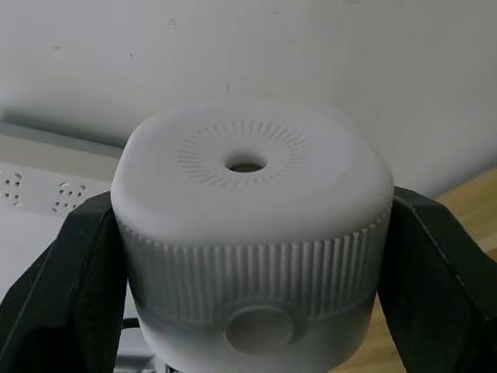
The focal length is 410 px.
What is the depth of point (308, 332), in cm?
7.7
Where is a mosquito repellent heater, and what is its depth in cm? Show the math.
Location: (251, 204)
Endpoints: (123, 239), (384, 239)
Span in the image = 384 - 123 = 261 px
Physical span ~ 4.9 cm
Depth = focal length * physical span / span in the image = 410 * 4.9 / 261 = 7.7 cm
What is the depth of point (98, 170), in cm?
28.9
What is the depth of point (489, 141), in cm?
31.8
